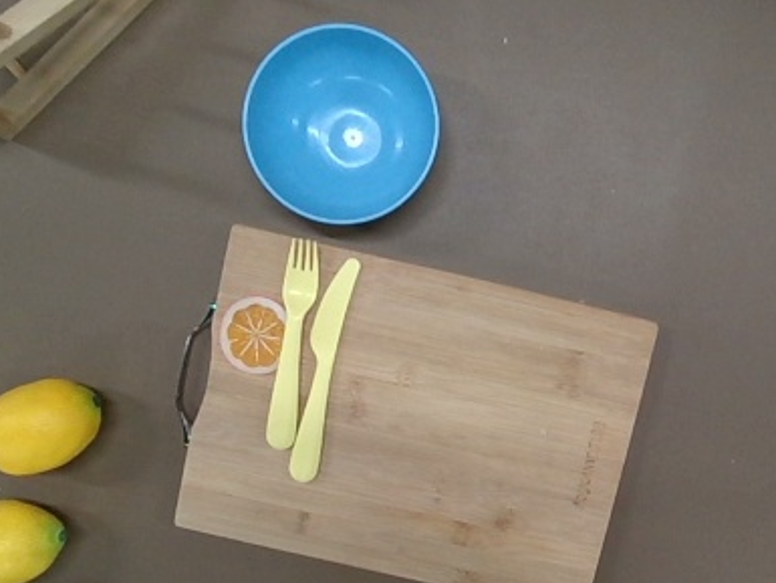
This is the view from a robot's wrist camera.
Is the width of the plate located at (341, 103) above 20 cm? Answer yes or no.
No
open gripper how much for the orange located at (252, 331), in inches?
1.7 in
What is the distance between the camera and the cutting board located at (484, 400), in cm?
59.5 cm
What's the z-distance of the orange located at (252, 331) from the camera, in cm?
58.3 cm
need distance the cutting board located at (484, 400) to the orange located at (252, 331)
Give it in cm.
18.1 cm
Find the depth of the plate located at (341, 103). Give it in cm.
56.7 cm
